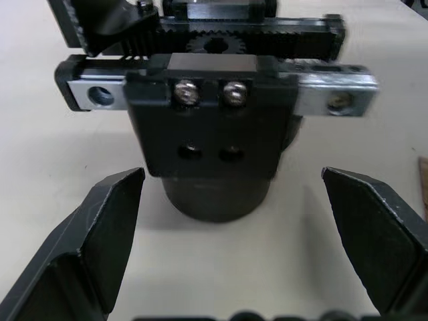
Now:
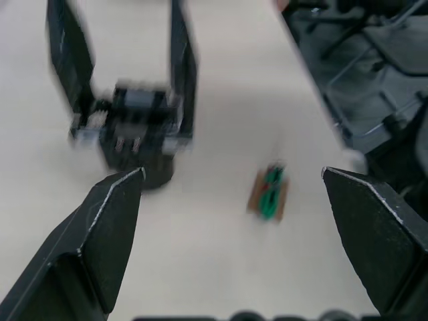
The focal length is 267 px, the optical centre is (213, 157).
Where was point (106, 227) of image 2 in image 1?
on the gripper
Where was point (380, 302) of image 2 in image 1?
on the gripper
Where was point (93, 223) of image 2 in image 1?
on the gripper
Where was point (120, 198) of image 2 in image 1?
on the gripper
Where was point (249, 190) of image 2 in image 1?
[410, 192]
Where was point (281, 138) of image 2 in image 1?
out of view
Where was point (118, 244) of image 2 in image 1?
on the gripper
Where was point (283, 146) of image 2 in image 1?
out of view
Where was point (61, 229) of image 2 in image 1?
on the gripper
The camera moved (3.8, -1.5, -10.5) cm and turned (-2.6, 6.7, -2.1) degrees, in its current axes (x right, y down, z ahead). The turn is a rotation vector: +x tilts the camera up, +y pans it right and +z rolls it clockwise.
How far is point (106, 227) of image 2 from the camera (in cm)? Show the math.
In image 1: it moves with the camera, so can't triangulate
Estimated depth ~ 6.8 cm
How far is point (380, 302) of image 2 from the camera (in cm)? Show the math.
In image 1: it moves with the camera, so can't triangulate
Estimated depth ~ 7.0 cm
